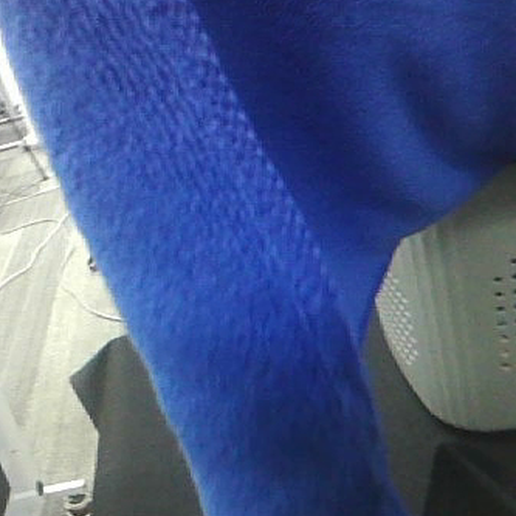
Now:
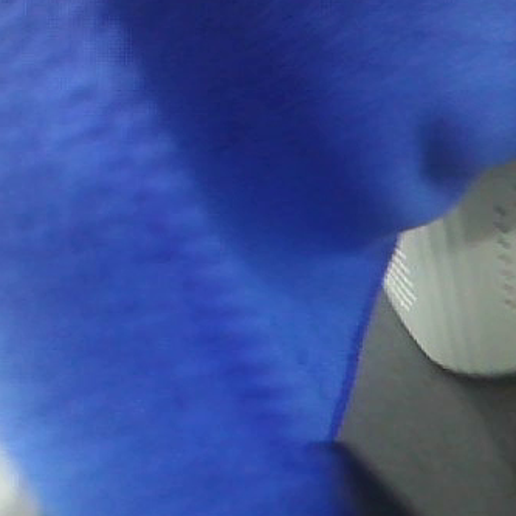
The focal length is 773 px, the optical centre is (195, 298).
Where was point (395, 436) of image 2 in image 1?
[398, 480]
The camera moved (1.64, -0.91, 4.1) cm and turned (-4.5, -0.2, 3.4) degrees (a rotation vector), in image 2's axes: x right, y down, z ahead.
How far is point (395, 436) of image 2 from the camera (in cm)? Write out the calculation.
Match in image 1: (398, 480)
Lens distortion: small
Corrected for the turn = (398, 480) rotated by (4.5, 0.2, -3.4) degrees = (406, 405)
Shift in y = 405 - 436 = -31 px
Pixels from centre = 405 - 298 = 107 px
Depth = (focal length * move down - pixels from centre * move ahead) / shift = (773 * (-0.91) - 107 * 4.1) / (-31) = (-703.43 - 438.7) / (-31) = -1142.13 / (-31) = 36.8 cm
